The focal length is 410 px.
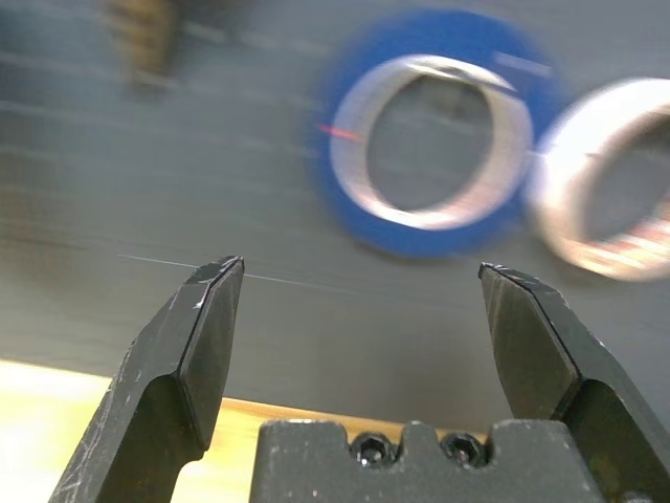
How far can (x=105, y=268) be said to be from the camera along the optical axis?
27.2 centimetres

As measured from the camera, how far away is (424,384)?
11.82 inches

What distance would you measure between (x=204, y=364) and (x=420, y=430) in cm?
4.9

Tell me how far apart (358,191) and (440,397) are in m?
0.179

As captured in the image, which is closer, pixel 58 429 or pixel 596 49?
pixel 596 49

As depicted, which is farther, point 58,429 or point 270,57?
point 58,429

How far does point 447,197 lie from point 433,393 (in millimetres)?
159

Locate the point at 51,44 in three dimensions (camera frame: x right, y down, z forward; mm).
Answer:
(-136, -100, 203)

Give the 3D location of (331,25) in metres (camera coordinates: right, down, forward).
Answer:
(0.001, -0.102, 0.189)

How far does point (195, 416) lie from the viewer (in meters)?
0.083

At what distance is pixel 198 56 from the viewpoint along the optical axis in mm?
201

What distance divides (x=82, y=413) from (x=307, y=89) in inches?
11.31

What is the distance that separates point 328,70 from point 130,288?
7.56 inches

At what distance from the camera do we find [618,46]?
18.5 cm

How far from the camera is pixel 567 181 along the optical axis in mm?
207

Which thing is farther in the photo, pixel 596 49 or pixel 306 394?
pixel 306 394

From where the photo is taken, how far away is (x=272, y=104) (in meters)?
0.210

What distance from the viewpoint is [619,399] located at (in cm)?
7.2

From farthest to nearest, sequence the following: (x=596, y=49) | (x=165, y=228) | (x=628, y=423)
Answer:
(x=165, y=228)
(x=596, y=49)
(x=628, y=423)

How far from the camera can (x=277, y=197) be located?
0.236 meters

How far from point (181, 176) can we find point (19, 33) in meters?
0.098

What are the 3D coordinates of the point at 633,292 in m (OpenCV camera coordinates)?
(0.182, 0.027, 0.245)

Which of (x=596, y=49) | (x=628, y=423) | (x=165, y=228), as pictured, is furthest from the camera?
(x=165, y=228)
